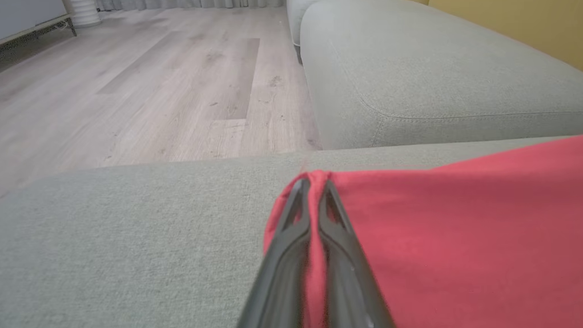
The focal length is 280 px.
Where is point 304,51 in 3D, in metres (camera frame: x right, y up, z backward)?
(0.053, 0.439, -1.086)

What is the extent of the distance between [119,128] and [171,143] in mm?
246

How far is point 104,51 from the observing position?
1857mm

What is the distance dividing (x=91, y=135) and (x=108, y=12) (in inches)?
104.56

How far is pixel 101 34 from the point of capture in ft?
7.255

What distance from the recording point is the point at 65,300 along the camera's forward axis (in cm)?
18.2

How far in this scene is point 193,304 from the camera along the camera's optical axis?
17.2 centimetres

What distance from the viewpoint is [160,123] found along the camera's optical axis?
43.28 inches

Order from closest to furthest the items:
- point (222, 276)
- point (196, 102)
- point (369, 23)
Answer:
point (222, 276), point (369, 23), point (196, 102)

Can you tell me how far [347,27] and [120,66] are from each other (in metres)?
1.413

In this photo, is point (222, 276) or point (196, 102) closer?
point (222, 276)

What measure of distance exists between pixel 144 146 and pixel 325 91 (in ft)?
2.172

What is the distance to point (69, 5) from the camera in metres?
2.150

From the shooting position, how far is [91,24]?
2454mm

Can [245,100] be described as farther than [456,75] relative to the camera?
Yes

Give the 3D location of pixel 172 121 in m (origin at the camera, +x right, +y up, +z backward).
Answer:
(-0.453, 0.164, -1.104)

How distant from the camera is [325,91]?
67.4 cm

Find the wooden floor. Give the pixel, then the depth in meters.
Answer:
(119, 90), 1.359 meters
